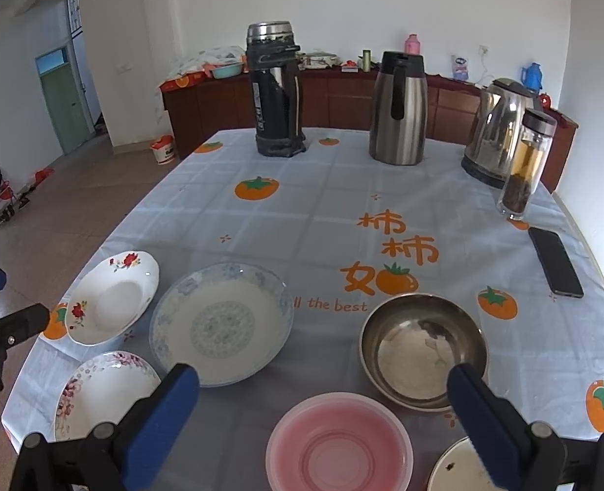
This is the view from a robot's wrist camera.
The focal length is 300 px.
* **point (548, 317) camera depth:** 31.0 centimetres
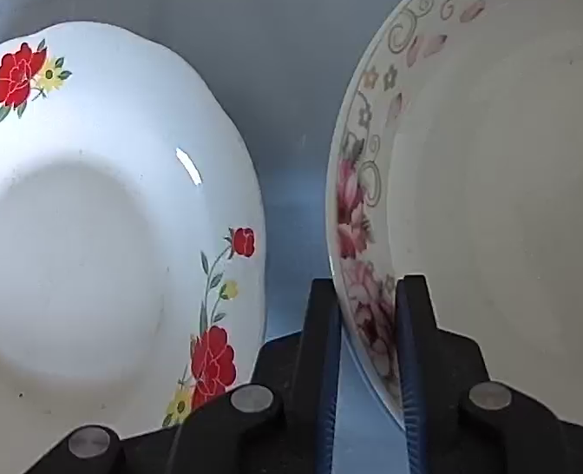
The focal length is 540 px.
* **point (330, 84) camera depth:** 18.1 centimetres
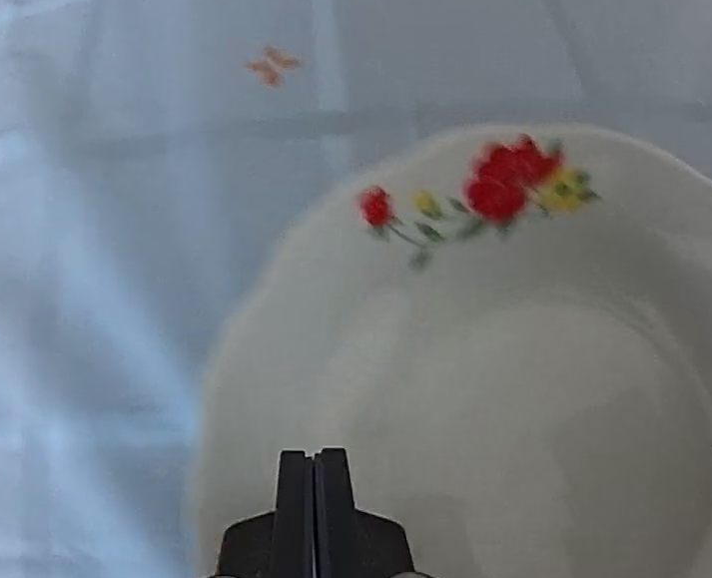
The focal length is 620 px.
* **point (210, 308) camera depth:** 19.0 centimetres
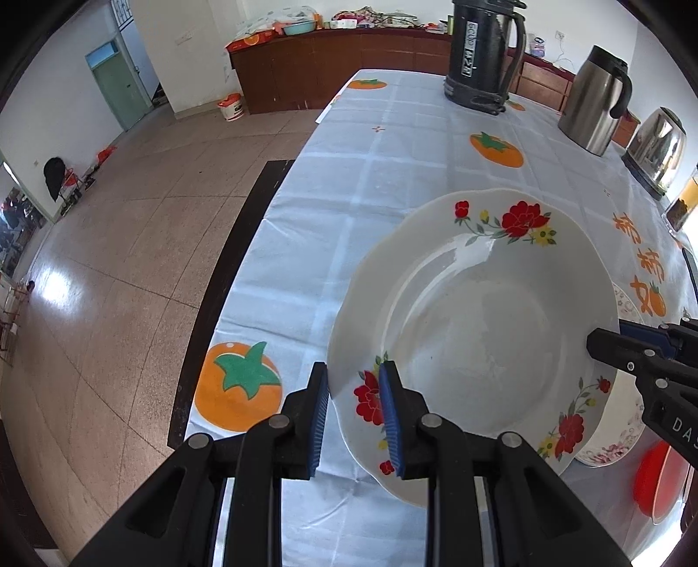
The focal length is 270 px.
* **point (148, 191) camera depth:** 178.7 centimetres
